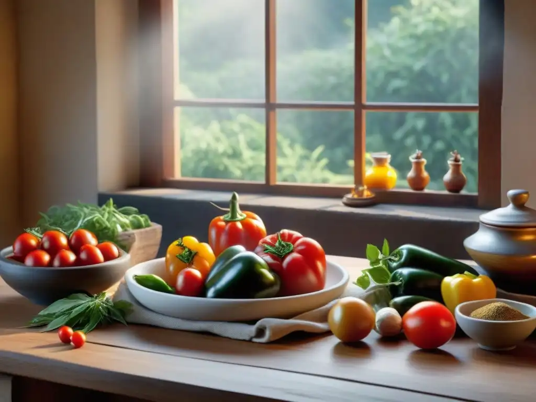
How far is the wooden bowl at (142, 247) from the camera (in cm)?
209.0
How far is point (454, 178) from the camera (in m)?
2.797
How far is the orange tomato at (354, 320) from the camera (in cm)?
144.1
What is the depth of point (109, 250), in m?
1.784
